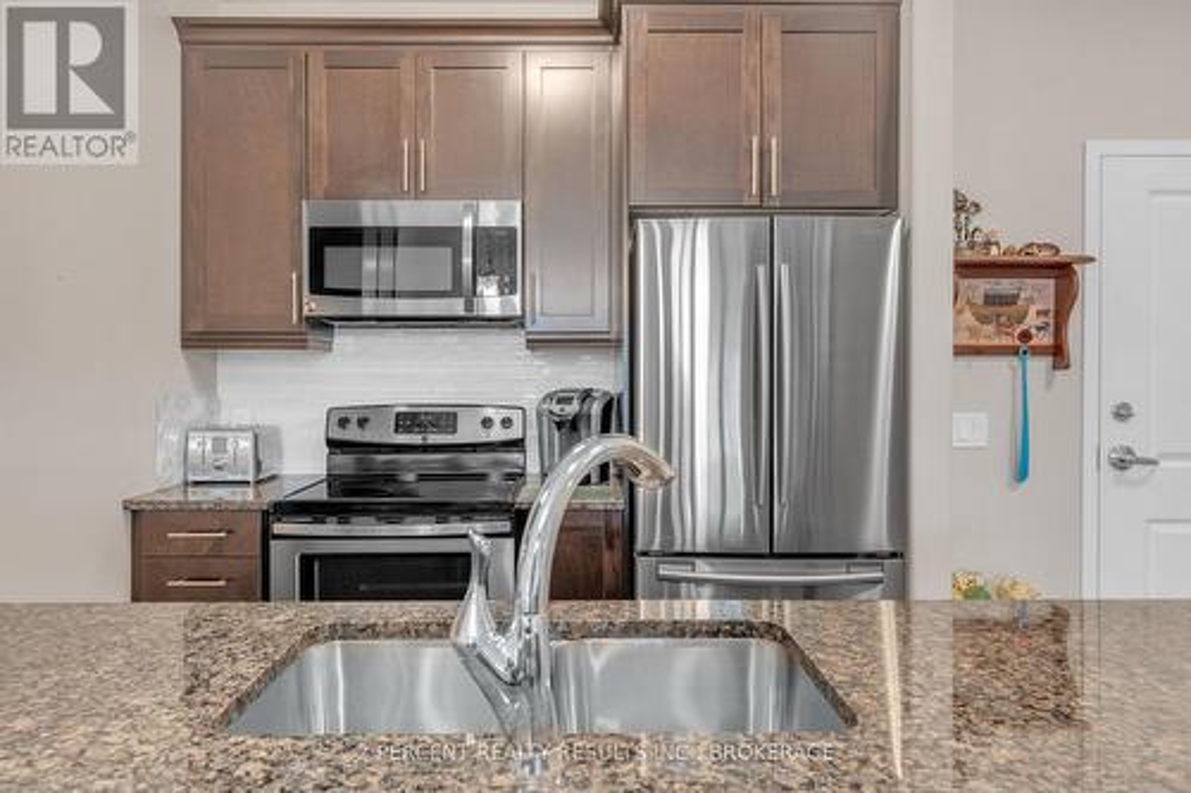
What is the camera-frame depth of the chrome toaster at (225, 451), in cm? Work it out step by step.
Edges: (183, 455), (279, 455)
Physical size parallel to the image plane ≈ 31.1 cm
Size in the image = 279 - 183 = 96 px
Focal length ≈ 980 px
Depth = focal length * physical size / size in the image = 980 * 31.1 / 96 = 317.5 cm
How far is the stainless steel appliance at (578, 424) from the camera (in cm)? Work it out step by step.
Edges: (585, 387), (585, 483)
Physical size parallel to the image plane ≈ 31.8 cm
Size in the image = 483 - 387 = 96 px
Depth = focal length * physical size / size in the image = 980 * 31.8 / 96 = 324.6 cm
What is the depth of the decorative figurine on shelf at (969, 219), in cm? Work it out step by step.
Edges: (963, 191), (965, 250)
Physical size parallel to the image plane ≈ 20.8 cm
Size in the image = sqrt((965 - 963)^2 + (250 - 191)^2) = 59 px
Depth = focal length * physical size / size in the image = 980 * 20.8 / 59 = 345.5 cm
